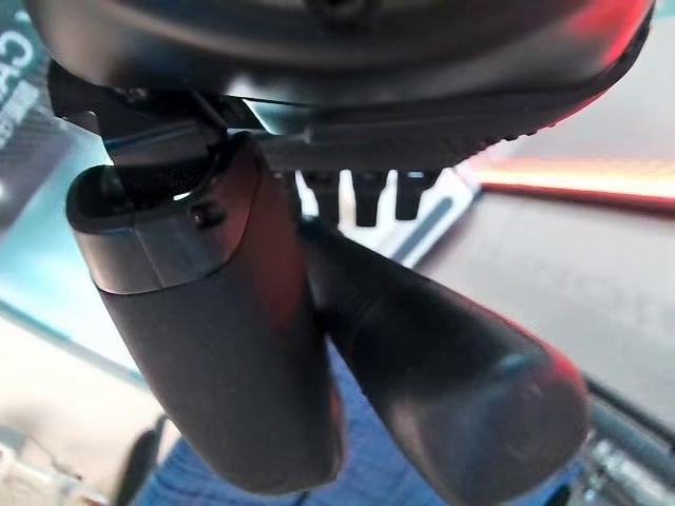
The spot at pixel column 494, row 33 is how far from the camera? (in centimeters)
4.6
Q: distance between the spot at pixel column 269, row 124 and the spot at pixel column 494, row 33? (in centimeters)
4.0
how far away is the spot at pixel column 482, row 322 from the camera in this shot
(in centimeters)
6.1
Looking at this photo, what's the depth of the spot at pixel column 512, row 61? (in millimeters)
50
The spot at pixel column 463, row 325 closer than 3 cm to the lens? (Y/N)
N
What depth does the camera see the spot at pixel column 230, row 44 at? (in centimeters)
4.3
